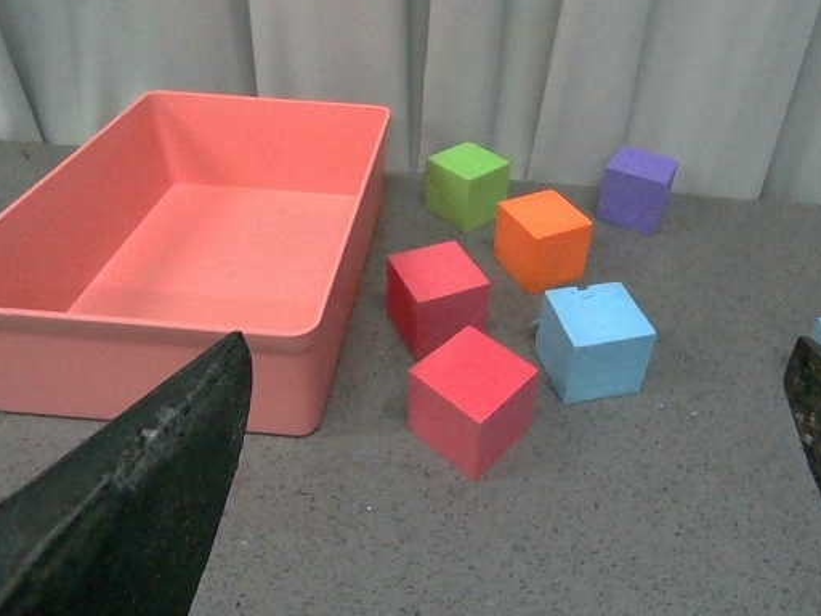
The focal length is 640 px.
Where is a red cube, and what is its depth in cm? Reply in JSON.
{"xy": [472, 390], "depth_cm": 38.8}
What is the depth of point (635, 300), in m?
0.566
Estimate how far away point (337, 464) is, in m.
0.408
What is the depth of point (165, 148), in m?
0.660
